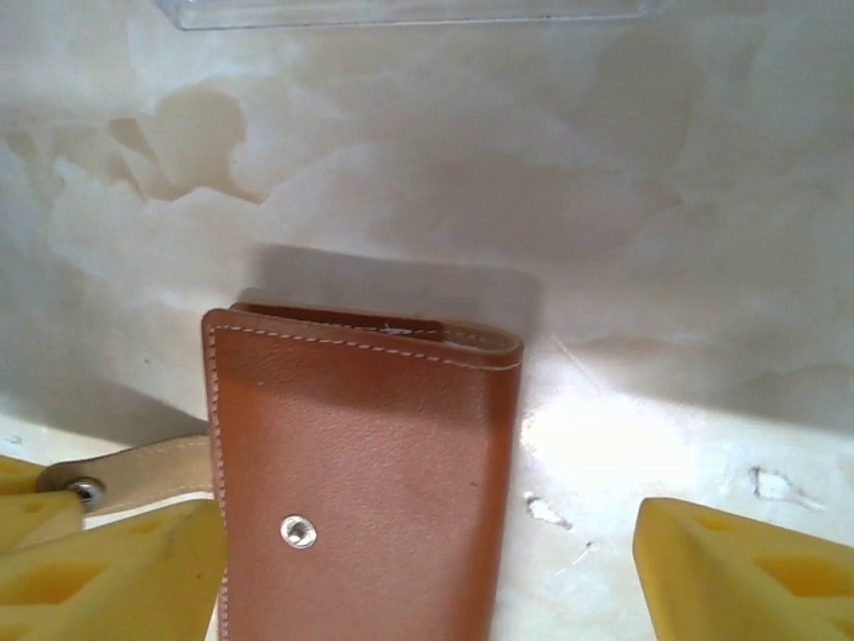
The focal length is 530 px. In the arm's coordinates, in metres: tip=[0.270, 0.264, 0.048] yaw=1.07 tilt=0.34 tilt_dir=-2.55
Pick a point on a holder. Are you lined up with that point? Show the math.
Holder: pixel (360, 454)
Where the gripper would land: (458, 465)
Error right in the picture ≈ -0.021 m
Error up in the picture ≈ 0.000 m
Picture right, in the arm's axes = (cos(yaw), sin(yaw)) = (cos(1.07), sin(1.07)) = (0.480, 0.877)
Picture up, in the arm's axes = (-sin(yaw), cos(yaw)) = (-0.877, 0.480)
Move = error right · picture right + error up · picture up = -0.021 · (0.480, 0.877) + 0.000 · (-0.877, 0.480) = (-0.010, -0.018) m
Goal = tip + move = (0.270, 0.264) + (-0.010, -0.018) = (0.260, 0.246) m
Distance to move = √((-0.010)² + (-0.018)²) = 0.021 m
Lined up (within 0.02 m)? 0.021 ≥ 0.02, so no
